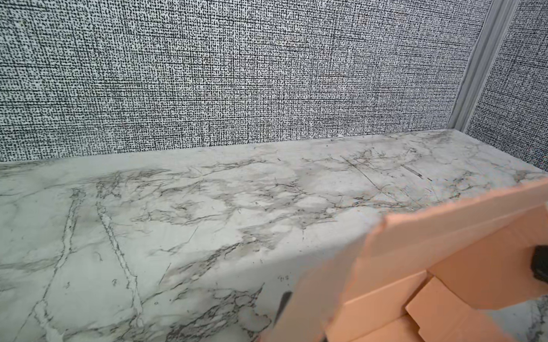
The distance between the lens and pixel (534,83) is 50.7 cm.
Measured in 3D, the distance from pixel (534,83) to pixel (484,117) is 11.9 cm.
In camera coordinates, pixel (484,117) has a depth of 61.0 cm.
The z-distance from the camera to pixel (151,186) is 34.5 cm.
From the viewpoint of this photo, pixel (15,127) is 39.8 cm away.
Measured from the camera, the farther of pixel (243,76) and pixel (57,313) is pixel (243,76).
